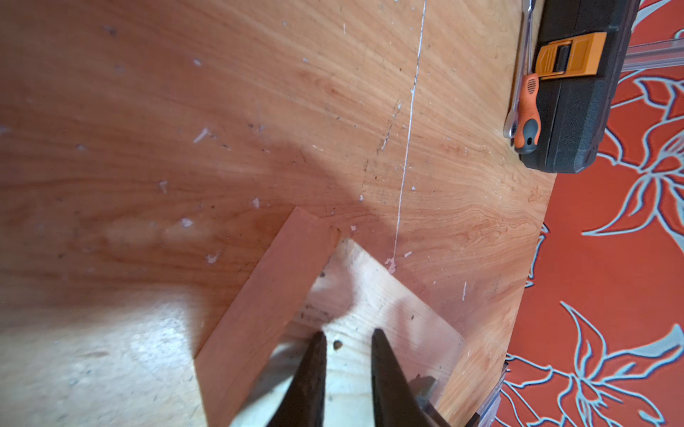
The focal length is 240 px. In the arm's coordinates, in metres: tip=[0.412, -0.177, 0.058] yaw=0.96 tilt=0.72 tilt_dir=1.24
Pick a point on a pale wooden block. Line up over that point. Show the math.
Pale wooden block: at (369, 292)
Spot straight below the gripper: (338, 334)
Offset right in the image ~ 0.018 m
Offset up in the image ~ 0.011 m
Image right, in the arm's axes = (cos(yaw), sin(yaw)) = (cos(0.96), sin(0.96)) = (0.574, 0.819)
Image up, in the arm's axes = (-sin(yaw), cos(yaw)) = (-0.819, 0.574)
Move = offset right * image right + offset up * image up = 0.018 * (0.574, 0.819) + 0.011 * (-0.819, 0.574) = (0.001, 0.021) m
New position = tip + move = (0.412, -0.177) + (0.001, 0.021) = (0.413, -0.156) m
Distance to move = sqrt(0.001**2 + 0.021**2) = 0.021 m
Lined up already (within 0.02 m)? 0.021 >= 0.02, so no
